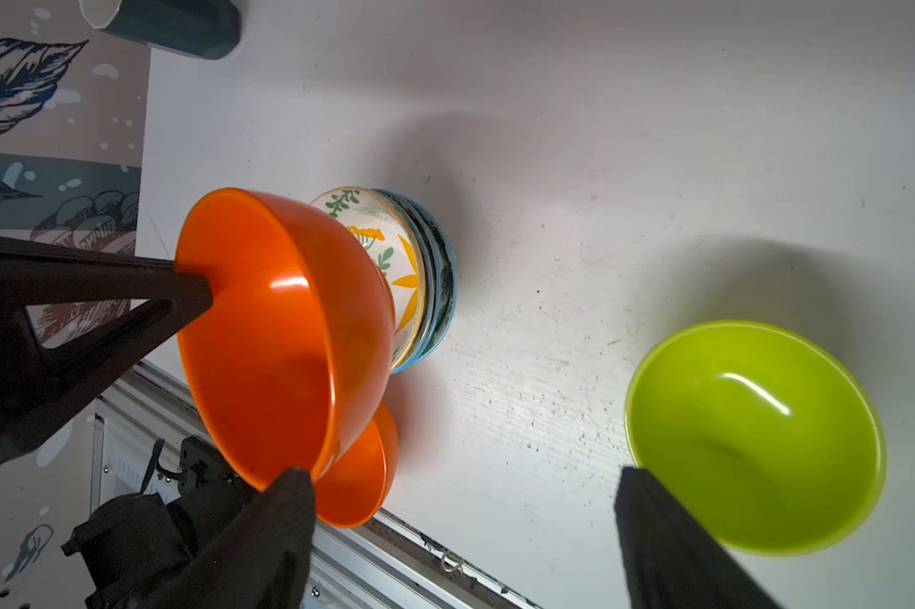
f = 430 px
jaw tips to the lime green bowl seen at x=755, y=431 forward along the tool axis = 11.8cm
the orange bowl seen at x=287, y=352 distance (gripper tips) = 14.0cm
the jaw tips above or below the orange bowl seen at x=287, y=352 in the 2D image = Below
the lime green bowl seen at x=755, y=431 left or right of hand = Right
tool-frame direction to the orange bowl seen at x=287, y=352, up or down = Down
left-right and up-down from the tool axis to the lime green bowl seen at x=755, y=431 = Right: 17.0cm, down: 11.2cm
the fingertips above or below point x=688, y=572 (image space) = Above
